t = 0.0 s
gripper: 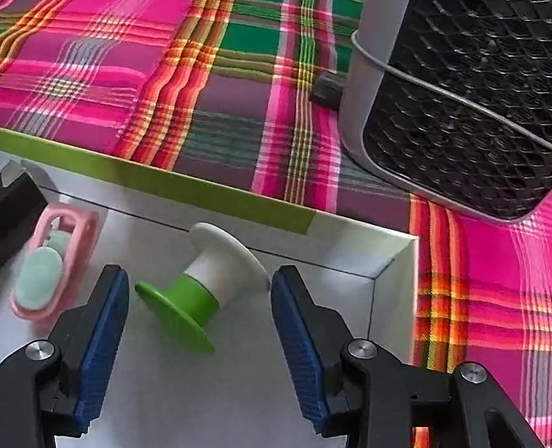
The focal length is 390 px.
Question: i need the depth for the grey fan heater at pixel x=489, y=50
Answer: Approx. 4.3 inches.

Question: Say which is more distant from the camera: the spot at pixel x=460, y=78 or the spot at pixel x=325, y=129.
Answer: The spot at pixel x=325, y=129.

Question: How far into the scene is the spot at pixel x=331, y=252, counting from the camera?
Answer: Approx. 5.5 inches.

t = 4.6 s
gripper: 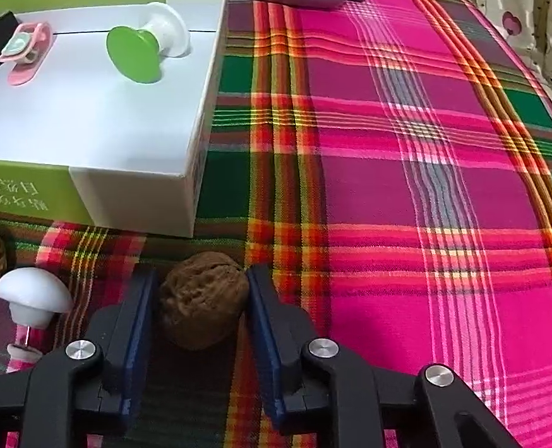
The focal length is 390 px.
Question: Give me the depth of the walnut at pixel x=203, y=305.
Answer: Approx. 4.0 inches.

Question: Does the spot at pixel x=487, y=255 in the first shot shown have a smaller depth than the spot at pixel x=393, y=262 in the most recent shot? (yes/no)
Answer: No.

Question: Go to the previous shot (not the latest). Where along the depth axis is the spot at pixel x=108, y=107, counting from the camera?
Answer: Approx. 7.1 inches.

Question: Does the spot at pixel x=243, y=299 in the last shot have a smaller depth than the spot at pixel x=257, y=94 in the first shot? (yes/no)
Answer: Yes.

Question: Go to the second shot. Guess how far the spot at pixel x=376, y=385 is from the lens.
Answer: Approx. 2.9 inches.

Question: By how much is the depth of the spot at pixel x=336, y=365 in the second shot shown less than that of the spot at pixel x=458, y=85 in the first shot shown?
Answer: 1.8 inches.

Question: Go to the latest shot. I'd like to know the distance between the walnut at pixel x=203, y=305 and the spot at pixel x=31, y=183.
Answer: Approx. 2.8 inches.

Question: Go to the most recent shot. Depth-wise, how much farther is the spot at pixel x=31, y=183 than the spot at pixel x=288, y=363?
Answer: Approx. 1.3 inches.

